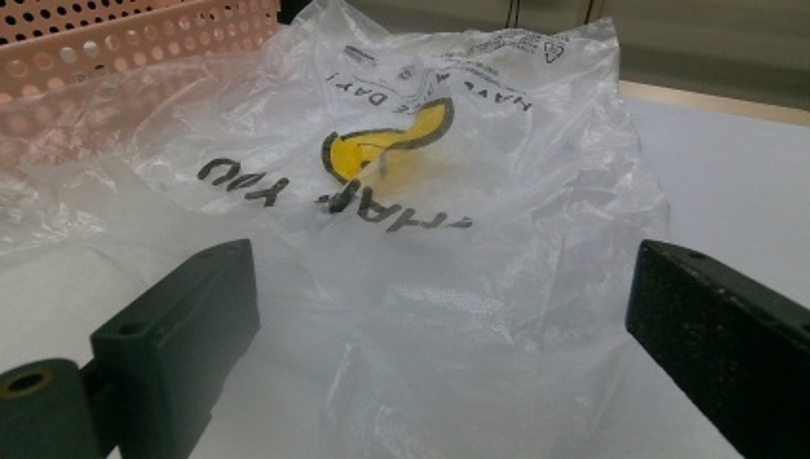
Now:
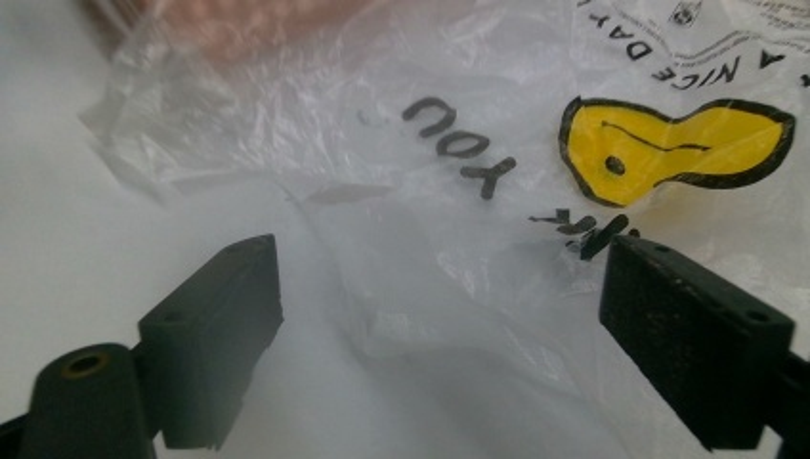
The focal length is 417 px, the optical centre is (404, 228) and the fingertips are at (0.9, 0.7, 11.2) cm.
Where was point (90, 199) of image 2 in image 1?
out of view
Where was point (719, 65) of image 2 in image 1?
[426, 93]
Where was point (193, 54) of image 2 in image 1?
out of view
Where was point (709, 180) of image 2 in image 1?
[409, 144]
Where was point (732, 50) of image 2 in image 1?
[427, 81]
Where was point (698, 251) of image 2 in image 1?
[418, 190]
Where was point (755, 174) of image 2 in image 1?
[436, 134]
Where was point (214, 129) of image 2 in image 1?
[14, 217]
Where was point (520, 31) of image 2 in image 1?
[287, 104]
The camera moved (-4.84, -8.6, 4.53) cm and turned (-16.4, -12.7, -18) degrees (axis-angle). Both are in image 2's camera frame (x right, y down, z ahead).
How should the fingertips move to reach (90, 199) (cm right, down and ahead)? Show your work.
In image 1: out of view, so can't triangulate
Depth ~ 19.8 cm
Right of the camera ~ -15.1 cm
Down from the camera ~ -1.4 cm
From the fingertips = (right, down, depth) - fingertips = (-15.1, -1.4, 19.8) - (0.9, 0.7, 11.2) = (-16.0, -2.1, 8.6) cm
Between the fingers? no
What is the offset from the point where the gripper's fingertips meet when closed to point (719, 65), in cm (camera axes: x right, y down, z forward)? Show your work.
In image 1: (426, 93)
Lens distortion: small
Without the rotation = (426, 93) rotated by (16.4, 12.7, 18) degrees = (603, -34)
Parallax in x = 603 - 719 = -116 px
Pixels from centre = 603 - 404 = 199 px
Depth = (focal length * move right - pixels from centre * move ahead) / parallax = (417 * (-4.84) - 199 * 4.53) / (-116) = (-2018.28 - 901.47) / (-116) = -2919.75 / (-116) = 25.2 cm
Right of the camera ~ 19.3 cm
Down from the camera ~ -10.0 cm
From the fingertips = (right, down, depth) - fingertips = (19.3, -10.0, 25.2) - (0.9, 0.7, 11.2) = (18.4, -10.7, 14.0) cm
Between the fingers? no
